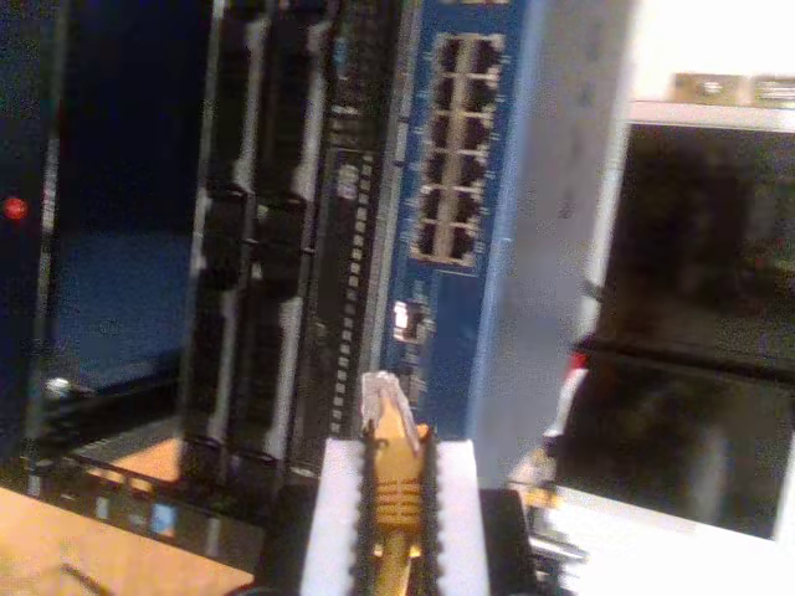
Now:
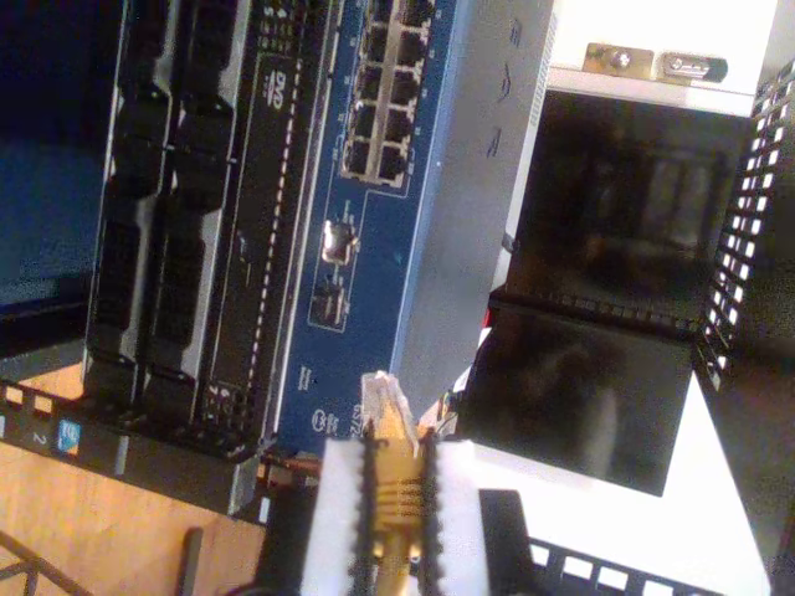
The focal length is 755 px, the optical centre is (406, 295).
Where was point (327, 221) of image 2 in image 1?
[400, 302]
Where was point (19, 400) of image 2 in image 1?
[121, 481]
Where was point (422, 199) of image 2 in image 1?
[490, 275]
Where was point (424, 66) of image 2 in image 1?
[488, 148]
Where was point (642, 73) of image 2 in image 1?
[733, 99]
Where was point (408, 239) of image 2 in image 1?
[479, 317]
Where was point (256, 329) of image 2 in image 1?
[334, 410]
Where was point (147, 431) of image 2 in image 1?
[232, 512]
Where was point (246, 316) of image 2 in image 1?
[326, 398]
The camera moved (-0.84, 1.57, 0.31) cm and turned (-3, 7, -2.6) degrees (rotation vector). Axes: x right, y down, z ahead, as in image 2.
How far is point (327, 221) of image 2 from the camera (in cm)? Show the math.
Match in image 1: (400, 302)
Lens distortion: small
Corrected for the turn = (400, 302) rotated by (3, -7, 2.6) degrees = (308, 260)
Disparity in y = 260 - 221 = 39 px
Pixels from centre = 260 - 295 = -35 px
Depth = (focal length · move down - pixels from centre · move ahead) / disparity = (755 · 1.57 - (-35) · 0.31) / 39 = (1185.35 - (-10.85)) / 39 = 1196.2 / 39 = 30.7 cm
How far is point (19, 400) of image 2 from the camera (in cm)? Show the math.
Match in image 1: (121, 481)
Lens distortion: small
Corrected for the turn = (121, 481) rotated by (3, -7, 2.6) degrees = (6, 433)
Disparity in y = 433 - 400 = 33 px
Pixels from centre = 433 - 295 = 138 px
Depth = (focal length · move down - pixels from centre · move ahead) / disparity = (755 · 1.57 - 138 · 0.31) / 33 = (1185.35 - 42.78) / 33 = 1142.57 / 33 = 34.6 cm
